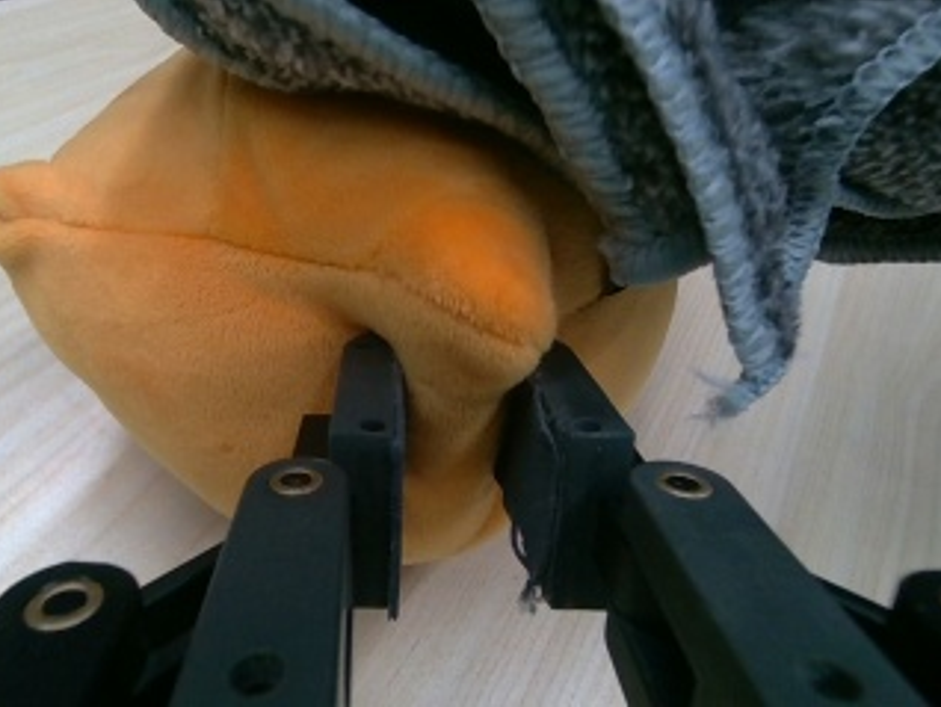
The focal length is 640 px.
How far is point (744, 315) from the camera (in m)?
0.082
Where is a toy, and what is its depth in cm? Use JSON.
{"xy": [258, 276], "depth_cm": 9.5}
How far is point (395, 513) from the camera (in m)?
0.076
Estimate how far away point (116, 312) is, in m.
0.099
